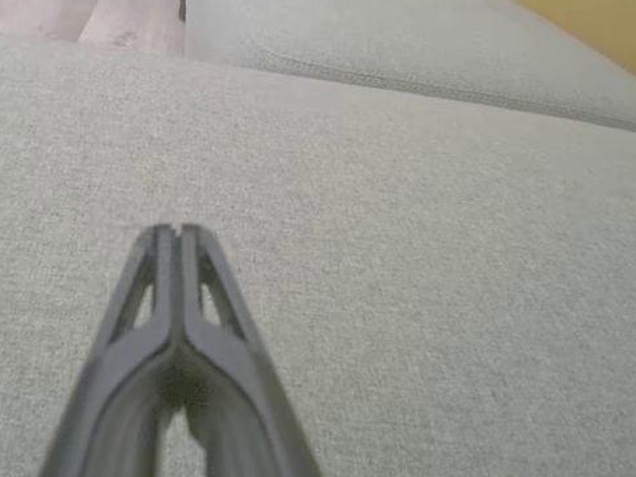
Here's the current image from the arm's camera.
point-to-point distance pixel [197, 118]–pixel [92, 97] (cm): 6.2
pixel [602, 164] depth (cm): 45.3
front-most of pixel [92, 9], pixel [445, 468]: pixel [445, 468]
d(pixel [445, 468], pixel [241, 13]) (cm): 66.6
pixel [92, 97]/pixel [241, 13] farther from lens: pixel [241, 13]
